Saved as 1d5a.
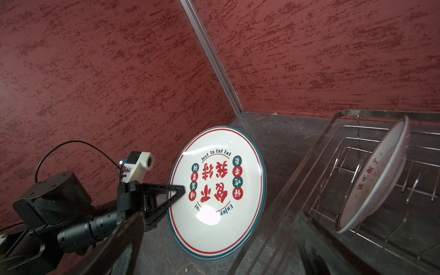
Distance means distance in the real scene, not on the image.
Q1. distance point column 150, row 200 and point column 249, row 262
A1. About 23 cm.

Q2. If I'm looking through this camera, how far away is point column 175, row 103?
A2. 68 cm.

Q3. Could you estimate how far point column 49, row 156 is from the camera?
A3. Close to 49 cm.

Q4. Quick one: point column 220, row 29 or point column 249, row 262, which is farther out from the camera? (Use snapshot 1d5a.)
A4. Probably point column 220, row 29.

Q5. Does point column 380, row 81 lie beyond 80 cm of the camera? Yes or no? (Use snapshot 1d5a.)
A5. No

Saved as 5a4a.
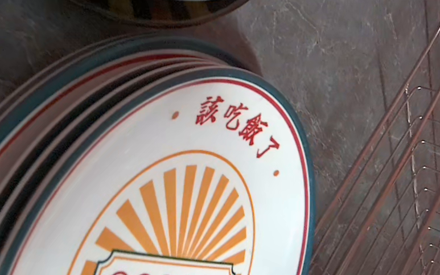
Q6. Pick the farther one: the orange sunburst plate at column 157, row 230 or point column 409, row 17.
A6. That's point column 409, row 17.

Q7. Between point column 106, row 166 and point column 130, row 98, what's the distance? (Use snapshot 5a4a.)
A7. They're about 2 cm apart.

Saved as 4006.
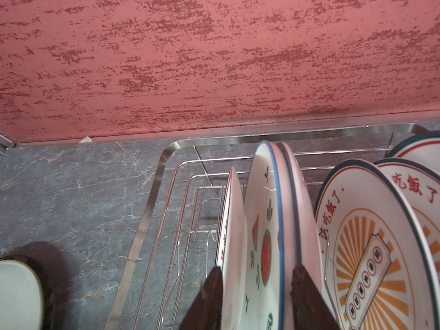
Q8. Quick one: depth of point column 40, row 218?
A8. I'd estimate 46 cm.

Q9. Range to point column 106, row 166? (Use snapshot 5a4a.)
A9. 13 cm.

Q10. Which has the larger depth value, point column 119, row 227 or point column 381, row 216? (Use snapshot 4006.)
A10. Point column 119, row 227 is further.

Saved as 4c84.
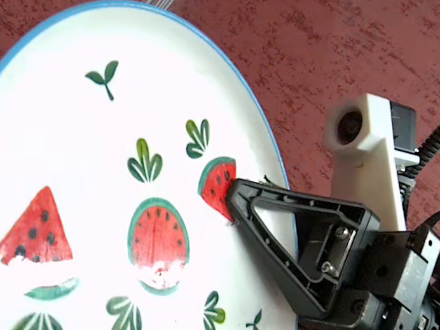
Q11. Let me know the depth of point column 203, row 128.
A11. About 22 cm from the camera.

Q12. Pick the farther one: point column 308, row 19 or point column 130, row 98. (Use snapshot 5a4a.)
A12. Farther: point column 308, row 19

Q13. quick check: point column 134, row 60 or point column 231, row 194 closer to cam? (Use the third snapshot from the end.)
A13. That would be point column 134, row 60.

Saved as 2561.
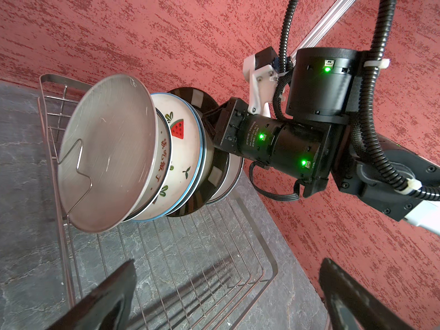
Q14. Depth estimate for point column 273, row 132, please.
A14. That's 21 cm.

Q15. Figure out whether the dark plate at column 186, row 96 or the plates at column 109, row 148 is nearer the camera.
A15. Closer: the plates

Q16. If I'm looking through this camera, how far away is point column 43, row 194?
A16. 29 cm or so.

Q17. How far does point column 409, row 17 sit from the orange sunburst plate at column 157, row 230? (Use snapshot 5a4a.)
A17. Approximately 35 cm.

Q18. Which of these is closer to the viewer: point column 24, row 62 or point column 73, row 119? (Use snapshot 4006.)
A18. point column 24, row 62

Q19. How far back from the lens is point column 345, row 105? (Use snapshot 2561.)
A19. 16 cm.

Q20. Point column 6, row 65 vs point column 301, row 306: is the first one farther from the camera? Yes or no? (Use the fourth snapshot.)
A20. No

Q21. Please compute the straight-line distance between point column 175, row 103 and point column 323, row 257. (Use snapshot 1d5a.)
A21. I'd say 68 cm.

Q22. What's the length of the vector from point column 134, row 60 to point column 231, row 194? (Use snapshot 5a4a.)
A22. approx 9 cm

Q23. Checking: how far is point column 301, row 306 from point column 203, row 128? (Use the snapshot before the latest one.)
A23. The distance is about 10 cm.

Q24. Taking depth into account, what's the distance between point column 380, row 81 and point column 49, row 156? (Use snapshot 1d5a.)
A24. I'd say 95 cm.

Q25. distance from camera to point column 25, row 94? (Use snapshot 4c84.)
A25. 13 cm, roughly.

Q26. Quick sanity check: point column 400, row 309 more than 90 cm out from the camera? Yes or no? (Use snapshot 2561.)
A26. No

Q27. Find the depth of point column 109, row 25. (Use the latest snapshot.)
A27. 37 cm, roughly.

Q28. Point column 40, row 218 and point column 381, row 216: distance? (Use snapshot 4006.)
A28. My estimate is 53 cm.

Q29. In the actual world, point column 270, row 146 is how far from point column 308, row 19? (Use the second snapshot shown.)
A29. Somewhere around 11 cm.

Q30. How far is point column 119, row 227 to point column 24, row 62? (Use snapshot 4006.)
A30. The distance is about 29 cm.

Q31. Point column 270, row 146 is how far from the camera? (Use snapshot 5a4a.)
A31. Around 20 cm.

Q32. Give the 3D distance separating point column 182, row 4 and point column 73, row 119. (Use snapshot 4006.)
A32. It's about 36 cm.

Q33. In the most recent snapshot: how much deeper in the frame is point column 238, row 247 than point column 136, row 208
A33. 22 cm, approximately.

